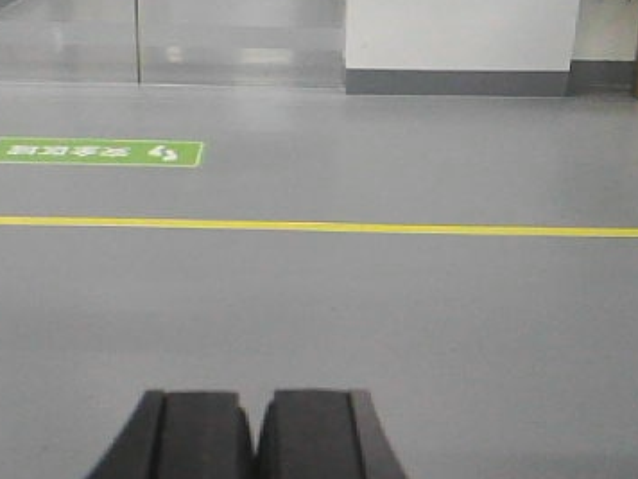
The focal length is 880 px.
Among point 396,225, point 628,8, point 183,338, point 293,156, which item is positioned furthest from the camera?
point 628,8

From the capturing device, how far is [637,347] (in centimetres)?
197.8

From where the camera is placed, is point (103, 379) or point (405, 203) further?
point (405, 203)

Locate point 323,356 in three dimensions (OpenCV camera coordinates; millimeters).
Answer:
(7, 244, 1877)

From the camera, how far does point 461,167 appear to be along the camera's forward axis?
2.968 m

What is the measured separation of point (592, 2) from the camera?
3790 mm

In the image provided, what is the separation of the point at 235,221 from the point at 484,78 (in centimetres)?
170.7

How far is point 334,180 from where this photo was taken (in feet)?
9.247

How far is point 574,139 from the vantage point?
3.295 metres

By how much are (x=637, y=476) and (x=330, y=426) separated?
160.3 cm

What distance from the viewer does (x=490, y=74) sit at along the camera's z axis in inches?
148.74

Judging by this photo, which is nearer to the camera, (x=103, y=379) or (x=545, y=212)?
(x=103, y=379)

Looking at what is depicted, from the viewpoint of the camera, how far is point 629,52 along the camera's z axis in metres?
3.887

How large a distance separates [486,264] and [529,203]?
18.59 inches

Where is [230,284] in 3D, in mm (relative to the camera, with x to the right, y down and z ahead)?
(-217, 110, 2149)

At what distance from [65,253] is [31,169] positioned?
0.690m

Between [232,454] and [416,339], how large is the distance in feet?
6.105

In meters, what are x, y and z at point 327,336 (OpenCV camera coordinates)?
(0.015, 0.211, 1.948)

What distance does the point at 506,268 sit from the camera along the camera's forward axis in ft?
7.562

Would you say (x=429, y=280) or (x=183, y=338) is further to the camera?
(x=429, y=280)

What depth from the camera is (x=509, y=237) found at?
2473mm

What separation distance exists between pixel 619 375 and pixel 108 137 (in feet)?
6.476

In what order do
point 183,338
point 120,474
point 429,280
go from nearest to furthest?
point 120,474, point 183,338, point 429,280
